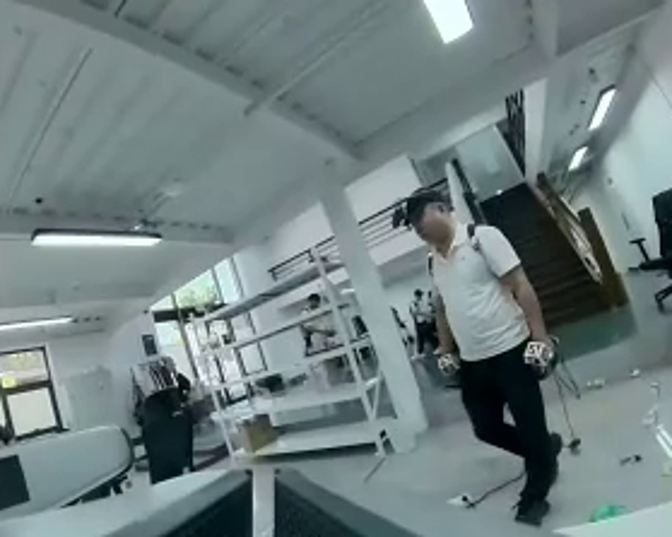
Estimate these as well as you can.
Operator: Where along the depth axis is pixel <119, 39>, counting from the camera?
Robot: Pixel <119, 39> sits about 1.37 meters away.
Operator: How far back from the lens is pixel <167, 152>?
Robot: It's 2.61 meters away.
Operator: Determine whether pixel <299, 61> or pixel <150, 234> is closer to the camera.
Robot: Pretty sure it's pixel <299, 61>.
Operator: Length of the straight line joining pixel <167, 152> and pixel <150, 234>?
Robot: Approximately 0.76 meters.
Operator: Is it pixel <490, 63> or pixel <350, 75> that's farther from the camera?
Robot: That would be pixel <490, 63>.
Operator: distance camera pixel <181, 133>
Robot: Close to 2.47 meters.
Operator: Estimate the distance that separates pixel <490, 63> and pixel <299, 61>.
Robot: Around 1.90 meters.
